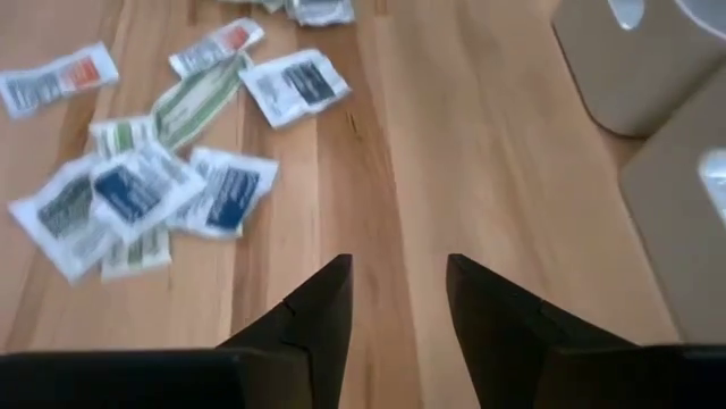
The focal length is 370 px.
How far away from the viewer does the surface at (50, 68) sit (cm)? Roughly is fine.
23 cm
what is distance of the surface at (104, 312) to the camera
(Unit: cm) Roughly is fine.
18 cm
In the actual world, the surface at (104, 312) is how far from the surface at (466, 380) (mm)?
177 mm
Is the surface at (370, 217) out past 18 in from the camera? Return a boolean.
False
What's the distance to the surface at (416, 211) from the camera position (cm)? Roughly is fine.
21 cm
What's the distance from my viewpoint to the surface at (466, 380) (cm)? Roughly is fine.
18 cm
